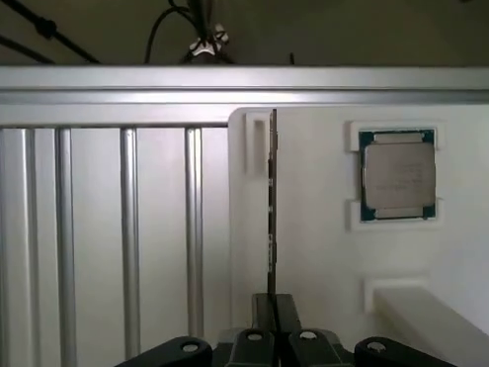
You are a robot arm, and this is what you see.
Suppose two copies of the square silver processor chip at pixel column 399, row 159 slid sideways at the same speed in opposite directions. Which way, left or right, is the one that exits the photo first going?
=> right
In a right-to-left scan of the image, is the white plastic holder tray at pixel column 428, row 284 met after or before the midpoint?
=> before
